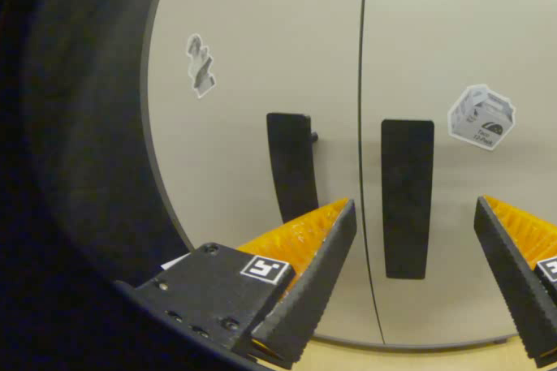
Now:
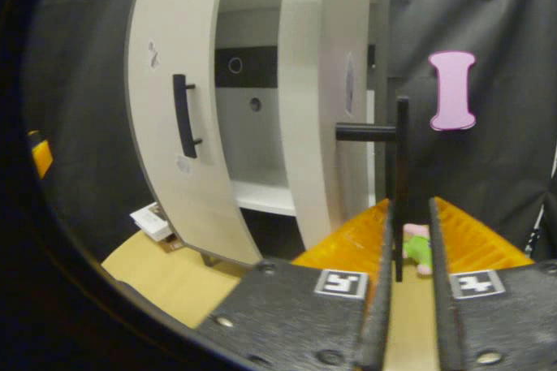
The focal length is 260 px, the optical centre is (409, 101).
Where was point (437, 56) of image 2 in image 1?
hidden
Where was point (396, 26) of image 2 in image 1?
hidden
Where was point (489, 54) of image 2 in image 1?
out of view
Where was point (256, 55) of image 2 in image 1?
hidden
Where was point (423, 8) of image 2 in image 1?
hidden
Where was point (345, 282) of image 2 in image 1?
on the gripper
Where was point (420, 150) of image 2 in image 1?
hidden
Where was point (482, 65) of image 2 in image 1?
out of view
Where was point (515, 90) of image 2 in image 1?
out of view
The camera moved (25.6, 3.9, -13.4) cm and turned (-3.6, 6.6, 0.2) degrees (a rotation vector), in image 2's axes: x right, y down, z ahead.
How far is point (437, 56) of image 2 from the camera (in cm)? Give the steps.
Same point in image 1: hidden, so can't triangulate
Depth ≈ 93.1 cm
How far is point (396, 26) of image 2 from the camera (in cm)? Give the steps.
Same point in image 1: hidden, so can't triangulate
Depth ≈ 90.7 cm
